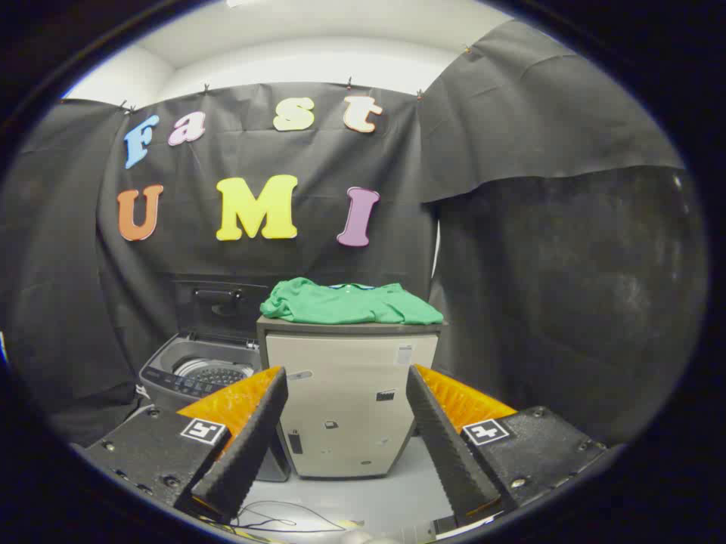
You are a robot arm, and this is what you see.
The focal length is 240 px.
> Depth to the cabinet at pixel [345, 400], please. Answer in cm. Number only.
46
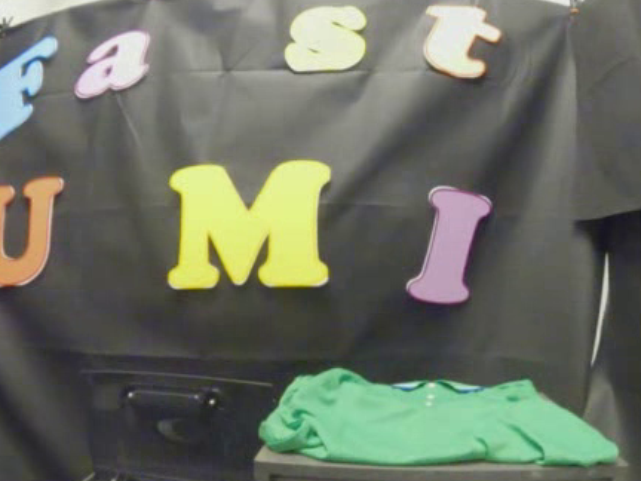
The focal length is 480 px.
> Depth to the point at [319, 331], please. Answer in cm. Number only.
103
